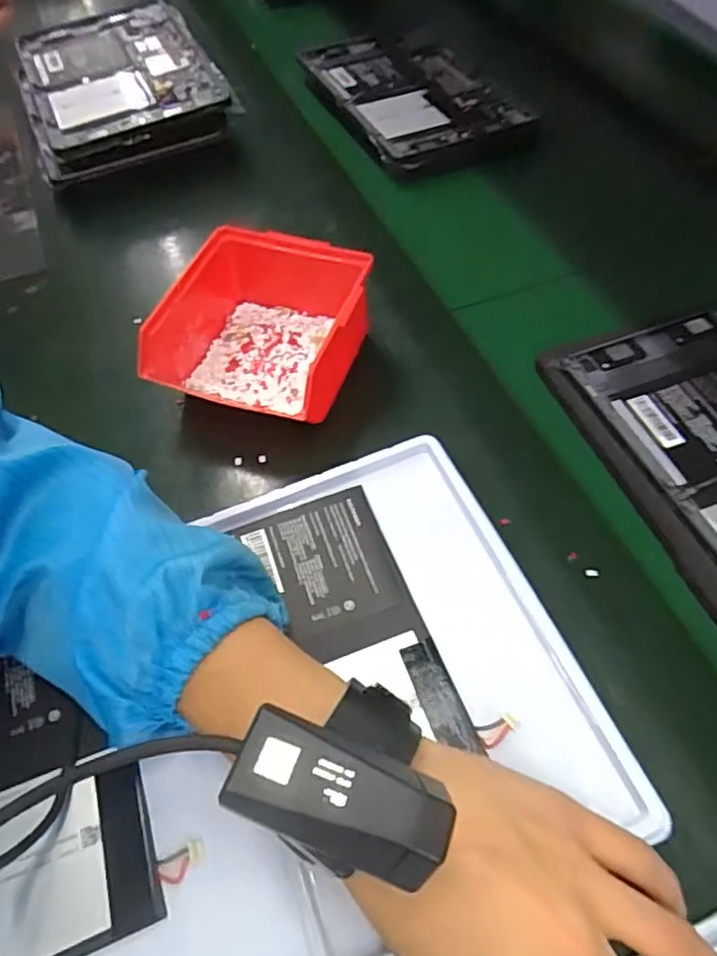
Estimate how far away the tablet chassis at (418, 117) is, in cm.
66.6
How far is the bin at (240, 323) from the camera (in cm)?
42.8
